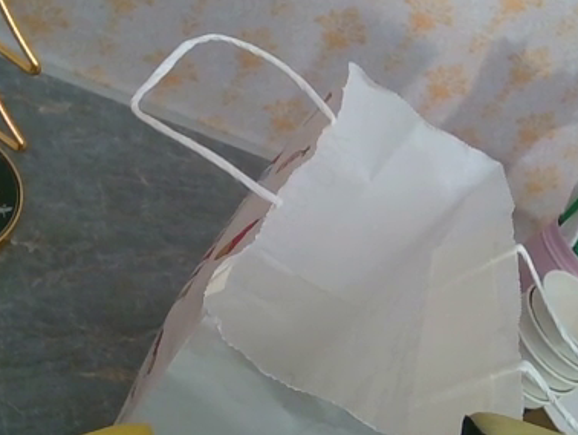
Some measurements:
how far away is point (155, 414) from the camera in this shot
223 mm

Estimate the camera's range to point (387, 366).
334 mm

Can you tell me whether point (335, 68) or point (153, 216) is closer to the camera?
point (153, 216)

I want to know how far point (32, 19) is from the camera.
621 mm

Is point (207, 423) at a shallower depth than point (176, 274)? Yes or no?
yes

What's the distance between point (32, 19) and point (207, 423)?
541 mm

